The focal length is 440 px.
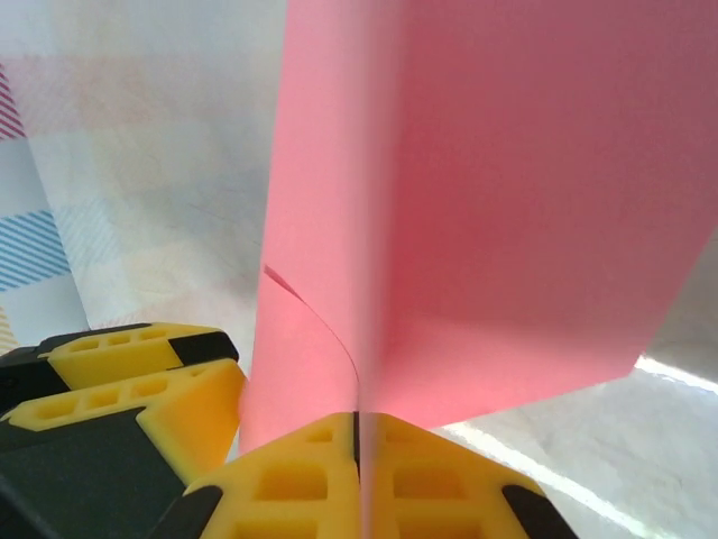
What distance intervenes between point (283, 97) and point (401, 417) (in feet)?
0.36

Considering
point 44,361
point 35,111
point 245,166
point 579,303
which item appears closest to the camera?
point 579,303

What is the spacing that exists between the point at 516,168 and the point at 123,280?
0.37m

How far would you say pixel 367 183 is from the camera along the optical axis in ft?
0.38

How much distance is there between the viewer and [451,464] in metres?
0.07

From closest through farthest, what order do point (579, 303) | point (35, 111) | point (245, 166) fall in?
point (579, 303)
point (245, 166)
point (35, 111)

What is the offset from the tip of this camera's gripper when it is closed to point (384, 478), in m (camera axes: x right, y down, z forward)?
(0.003, -0.004, -0.027)

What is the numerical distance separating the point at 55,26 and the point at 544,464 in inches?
14.88

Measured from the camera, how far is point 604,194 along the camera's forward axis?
8.2 cm

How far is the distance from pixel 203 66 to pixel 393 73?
0.376 ft

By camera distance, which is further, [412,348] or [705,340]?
[412,348]

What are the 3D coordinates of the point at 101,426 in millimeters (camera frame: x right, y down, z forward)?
(-65, 40, 112)

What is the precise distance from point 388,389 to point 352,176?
0.07 metres

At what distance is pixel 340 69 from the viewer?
0.12 m

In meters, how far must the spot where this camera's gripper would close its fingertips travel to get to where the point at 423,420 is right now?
0.05

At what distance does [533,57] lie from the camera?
0.08 metres

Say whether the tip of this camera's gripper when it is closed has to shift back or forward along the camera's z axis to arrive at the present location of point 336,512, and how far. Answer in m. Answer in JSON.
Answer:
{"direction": "back", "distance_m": 0.036}

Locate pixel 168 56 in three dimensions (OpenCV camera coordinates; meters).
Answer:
(-0.084, -0.098, 0.199)

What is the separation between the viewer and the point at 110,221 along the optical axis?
0.35m

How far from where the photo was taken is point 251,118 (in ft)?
0.55

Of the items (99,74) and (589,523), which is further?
(99,74)

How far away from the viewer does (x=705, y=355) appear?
0.09 m

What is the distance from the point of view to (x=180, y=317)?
30.3 cm

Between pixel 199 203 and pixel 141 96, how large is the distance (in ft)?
0.22

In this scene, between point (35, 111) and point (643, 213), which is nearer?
point (643, 213)

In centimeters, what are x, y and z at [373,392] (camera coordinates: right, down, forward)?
(0.6, 3.9, 14.0)

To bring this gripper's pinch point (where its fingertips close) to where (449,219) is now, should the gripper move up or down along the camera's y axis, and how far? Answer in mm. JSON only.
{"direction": "up", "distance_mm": 47}
